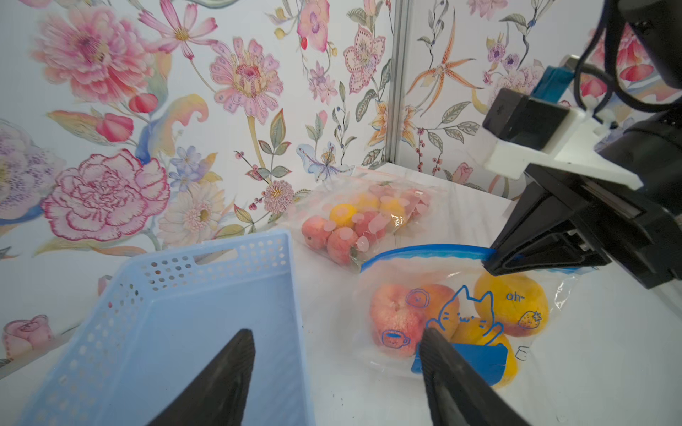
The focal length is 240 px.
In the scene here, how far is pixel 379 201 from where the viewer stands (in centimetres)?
50.7

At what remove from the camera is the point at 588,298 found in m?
0.374

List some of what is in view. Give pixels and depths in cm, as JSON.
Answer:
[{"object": "peach", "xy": [393, 316], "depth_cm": 22.2}, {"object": "zip-top bag", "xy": [460, 272], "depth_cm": 20.9}]

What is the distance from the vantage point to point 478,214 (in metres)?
0.566

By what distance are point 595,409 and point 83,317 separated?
72.0 centimetres

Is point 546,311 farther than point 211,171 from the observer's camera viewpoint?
No

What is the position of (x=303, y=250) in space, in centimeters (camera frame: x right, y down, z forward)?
(-7.1, 8.1, 48.7)

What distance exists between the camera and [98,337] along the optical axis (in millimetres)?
285

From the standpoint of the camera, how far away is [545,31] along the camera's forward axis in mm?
512

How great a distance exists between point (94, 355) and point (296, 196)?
0.460 m

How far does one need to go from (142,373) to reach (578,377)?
1.779 feet

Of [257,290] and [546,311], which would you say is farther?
[257,290]

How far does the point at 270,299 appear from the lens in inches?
15.50

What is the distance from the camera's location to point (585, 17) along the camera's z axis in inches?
18.44

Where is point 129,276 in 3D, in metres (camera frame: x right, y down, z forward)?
(-0.312, 0.097, 0.357)

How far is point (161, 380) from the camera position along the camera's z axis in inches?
11.79

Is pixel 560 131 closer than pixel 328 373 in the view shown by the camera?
Yes

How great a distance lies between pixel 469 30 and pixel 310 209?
0.587 metres
